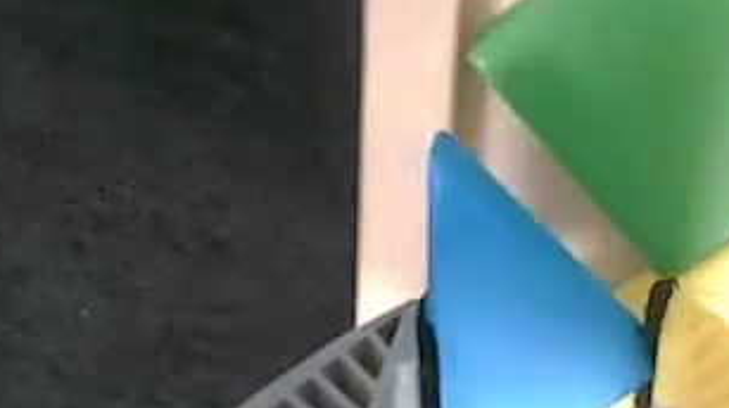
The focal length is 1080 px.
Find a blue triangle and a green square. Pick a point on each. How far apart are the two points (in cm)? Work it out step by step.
Blue triangle: at (542, 349), depth ≈ 11.4 cm
Green square: at (694, 65), depth ≈ 11.9 cm
Offset across the image ≈ 3.5 cm
Depth offset = 11.9 - 11.4 = 0.5 cm
Straight-line distance = √(offset across the image² + depth offset²) = √(3.5² + 0.5²) = 3.5 cm
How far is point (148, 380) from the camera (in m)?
0.150
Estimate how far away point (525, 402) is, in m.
0.115
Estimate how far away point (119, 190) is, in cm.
13.8
